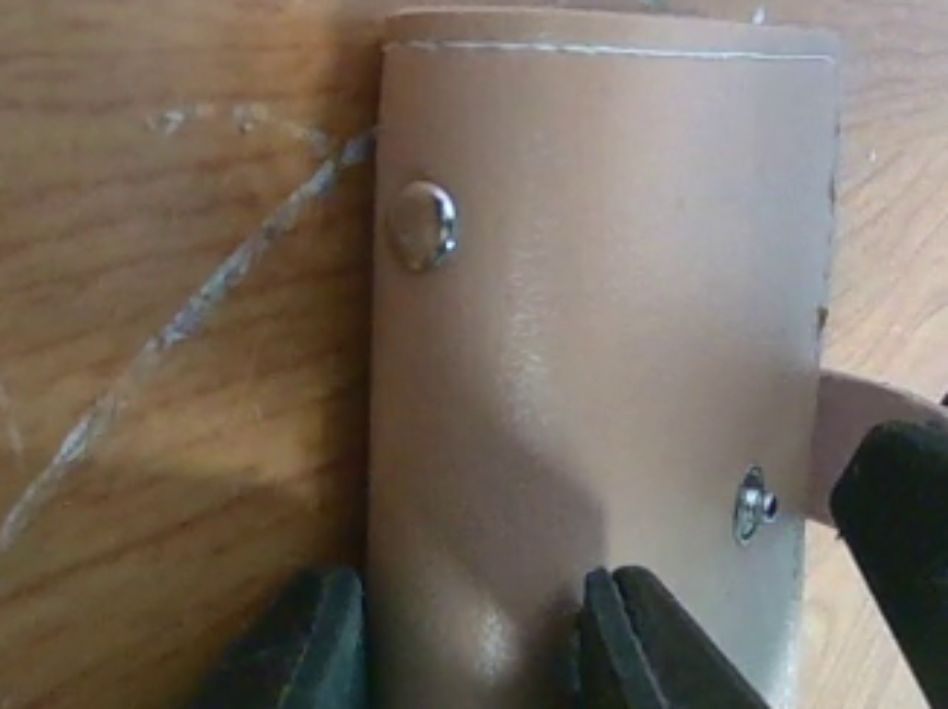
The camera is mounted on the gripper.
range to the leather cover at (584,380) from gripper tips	2.5 centimeters
